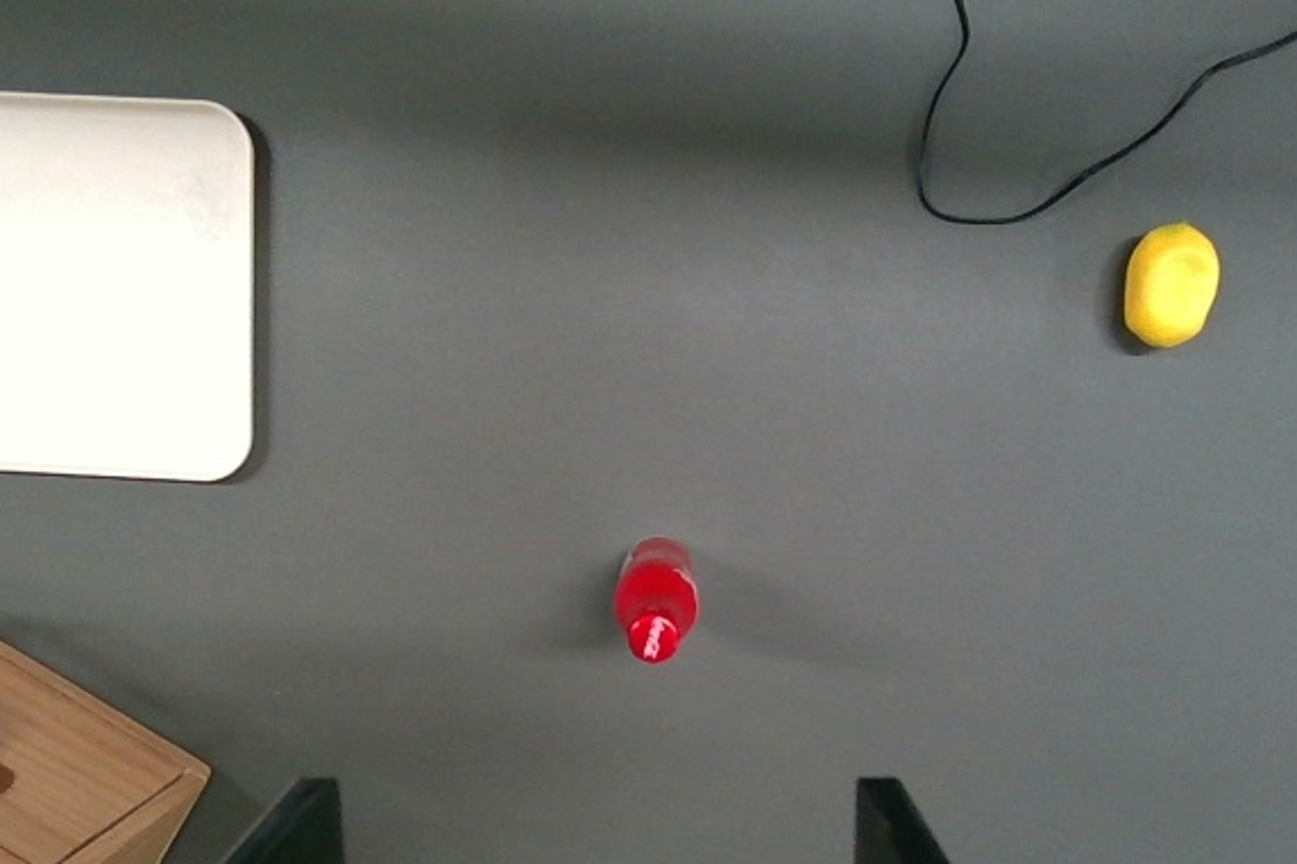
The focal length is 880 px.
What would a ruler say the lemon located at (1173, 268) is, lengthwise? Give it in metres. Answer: 0.082
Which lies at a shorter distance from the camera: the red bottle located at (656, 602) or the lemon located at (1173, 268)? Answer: red bottle
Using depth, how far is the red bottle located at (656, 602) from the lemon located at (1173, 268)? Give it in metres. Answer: 0.420
